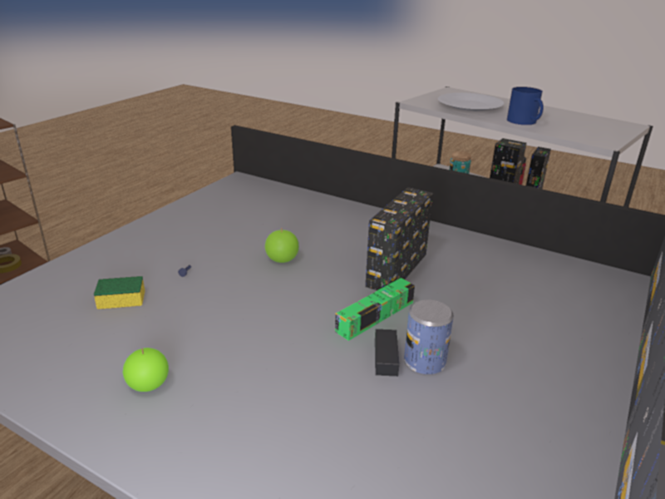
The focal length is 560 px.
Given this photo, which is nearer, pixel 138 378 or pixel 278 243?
pixel 138 378

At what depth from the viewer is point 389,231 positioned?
1108 mm

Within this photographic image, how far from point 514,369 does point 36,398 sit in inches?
31.26

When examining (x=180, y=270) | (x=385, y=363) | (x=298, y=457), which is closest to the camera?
(x=298, y=457)

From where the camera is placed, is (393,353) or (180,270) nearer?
(393,353)

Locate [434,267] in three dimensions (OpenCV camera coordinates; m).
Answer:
(0.232, 0.041, 1.276)

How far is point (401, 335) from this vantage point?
1.05 meters

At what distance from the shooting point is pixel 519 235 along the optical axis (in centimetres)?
137.9

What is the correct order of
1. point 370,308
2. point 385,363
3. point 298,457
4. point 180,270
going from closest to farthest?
point 298,457
point 385,363
point 370,308
point 180,270

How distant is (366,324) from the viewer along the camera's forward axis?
41.59 inches

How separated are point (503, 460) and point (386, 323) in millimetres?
351

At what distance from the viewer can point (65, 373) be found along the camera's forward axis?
946 millimetres

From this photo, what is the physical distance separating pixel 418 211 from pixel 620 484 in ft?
2.05

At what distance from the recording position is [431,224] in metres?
1.47

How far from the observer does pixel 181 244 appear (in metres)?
1.35

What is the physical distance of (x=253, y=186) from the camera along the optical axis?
1.67m

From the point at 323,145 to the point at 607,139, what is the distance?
753 millimetres

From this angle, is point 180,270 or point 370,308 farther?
point 180,270

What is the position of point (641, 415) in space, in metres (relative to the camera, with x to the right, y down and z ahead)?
(0.405, 0.218, 0.736)

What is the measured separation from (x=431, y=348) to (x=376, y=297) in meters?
0.19

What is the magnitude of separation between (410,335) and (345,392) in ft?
0.47

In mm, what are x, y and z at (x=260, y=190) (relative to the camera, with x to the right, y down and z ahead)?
(-211, -174, 1644)

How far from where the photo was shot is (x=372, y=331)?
1.06 m
